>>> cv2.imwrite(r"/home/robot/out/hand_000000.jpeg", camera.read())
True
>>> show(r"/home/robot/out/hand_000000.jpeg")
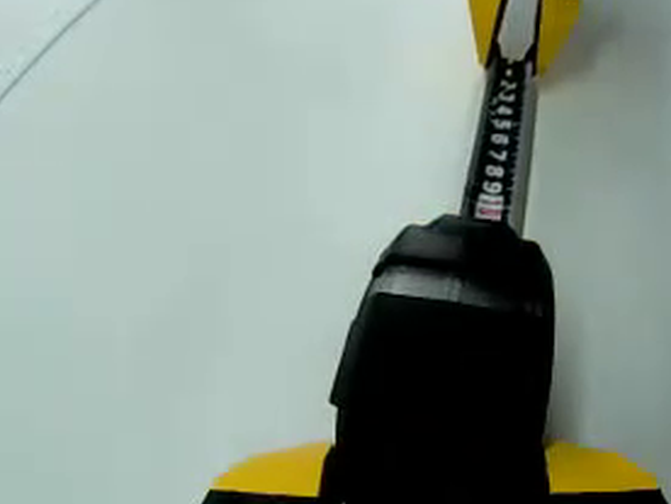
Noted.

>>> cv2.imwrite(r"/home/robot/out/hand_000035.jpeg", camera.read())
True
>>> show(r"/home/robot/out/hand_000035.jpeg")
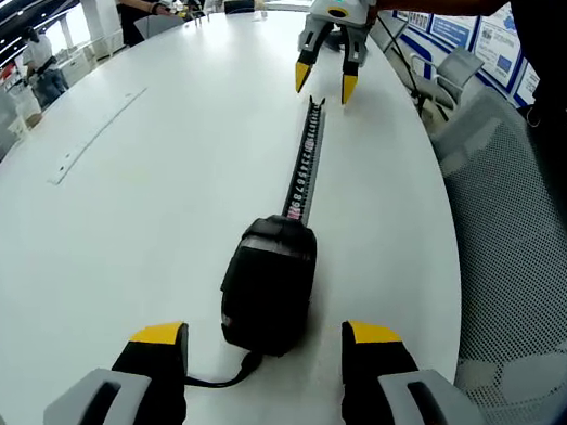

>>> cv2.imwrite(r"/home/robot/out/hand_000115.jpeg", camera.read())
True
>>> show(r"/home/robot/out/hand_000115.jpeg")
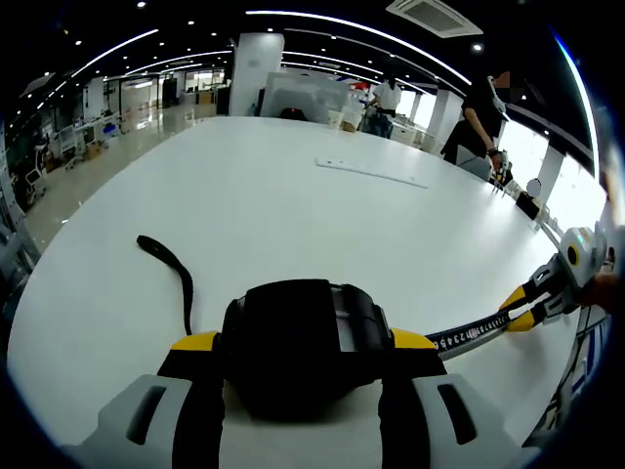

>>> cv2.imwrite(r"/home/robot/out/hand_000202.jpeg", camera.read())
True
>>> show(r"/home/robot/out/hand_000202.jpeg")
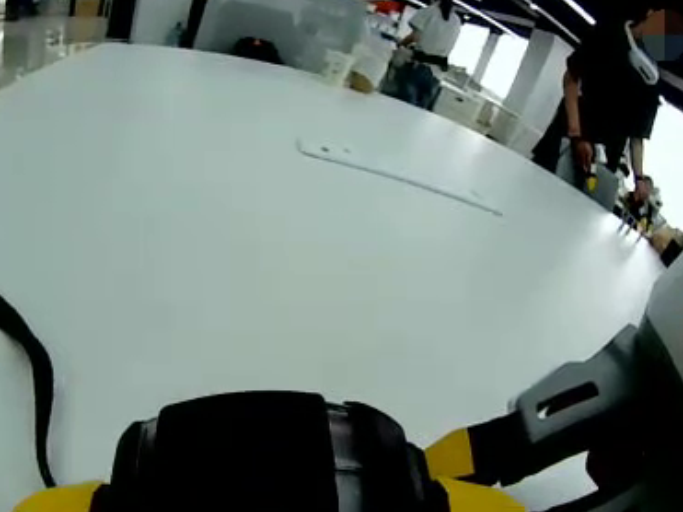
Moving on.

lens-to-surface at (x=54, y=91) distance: 40.2cm
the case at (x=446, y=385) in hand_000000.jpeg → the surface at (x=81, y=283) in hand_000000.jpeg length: 19.9cm
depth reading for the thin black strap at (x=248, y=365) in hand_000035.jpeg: 14.0cm
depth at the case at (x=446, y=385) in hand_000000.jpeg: 9.3cm
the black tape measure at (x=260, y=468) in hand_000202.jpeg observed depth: 6.5cm
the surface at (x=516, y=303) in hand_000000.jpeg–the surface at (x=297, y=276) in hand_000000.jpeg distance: 12.9cm
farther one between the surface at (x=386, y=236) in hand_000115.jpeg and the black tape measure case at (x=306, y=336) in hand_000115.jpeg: The surface at (x=386, y=236) in hand_000115.jpeg
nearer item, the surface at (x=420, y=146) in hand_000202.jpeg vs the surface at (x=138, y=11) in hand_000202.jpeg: The surface at (x=420, y=146) in hand_000202.jpeg
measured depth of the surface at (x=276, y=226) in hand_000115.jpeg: 24.3cm
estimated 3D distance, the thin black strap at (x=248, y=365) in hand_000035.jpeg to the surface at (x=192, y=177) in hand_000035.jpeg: 20.4cm
